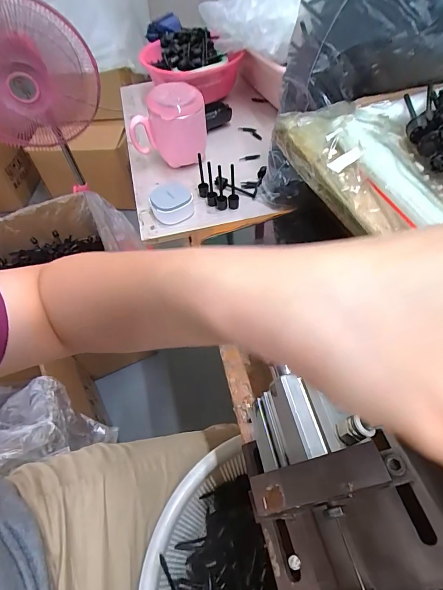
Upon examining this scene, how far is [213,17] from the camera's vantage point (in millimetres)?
555

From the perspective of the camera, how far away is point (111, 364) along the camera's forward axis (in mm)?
1095

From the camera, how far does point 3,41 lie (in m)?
0.75

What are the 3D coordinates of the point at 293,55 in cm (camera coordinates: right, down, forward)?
(8.1, -27.1, 39.3)

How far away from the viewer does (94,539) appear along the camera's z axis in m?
0.37

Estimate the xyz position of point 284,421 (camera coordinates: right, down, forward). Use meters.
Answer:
(0.040, 0.081, 0.217)

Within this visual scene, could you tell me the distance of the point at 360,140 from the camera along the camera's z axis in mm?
261

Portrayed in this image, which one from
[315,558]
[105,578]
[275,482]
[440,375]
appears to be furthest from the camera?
[105,578]

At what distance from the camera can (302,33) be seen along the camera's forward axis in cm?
36.8

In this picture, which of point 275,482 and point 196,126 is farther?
point 196,126

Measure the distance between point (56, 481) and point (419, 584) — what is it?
366mm

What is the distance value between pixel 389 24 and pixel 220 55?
1.168 ft

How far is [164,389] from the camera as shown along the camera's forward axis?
1.09 metres

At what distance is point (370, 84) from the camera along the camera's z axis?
0.34 metres

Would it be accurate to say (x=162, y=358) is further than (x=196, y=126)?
Yes

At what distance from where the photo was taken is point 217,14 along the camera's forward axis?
531 mm

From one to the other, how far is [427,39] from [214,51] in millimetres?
410

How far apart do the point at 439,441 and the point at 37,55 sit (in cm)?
98.2

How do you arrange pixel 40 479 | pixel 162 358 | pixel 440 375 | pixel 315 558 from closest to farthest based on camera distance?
1. pixel 440 375
2. pixel 315 558
3. pixel 40 479
4. pixel 162 358

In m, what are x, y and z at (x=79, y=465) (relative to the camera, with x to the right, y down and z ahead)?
(-0.177, 0.213, 0.421)

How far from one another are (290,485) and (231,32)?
650 mm

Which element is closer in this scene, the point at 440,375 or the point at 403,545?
the point at 440,375

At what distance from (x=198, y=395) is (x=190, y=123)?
811mm
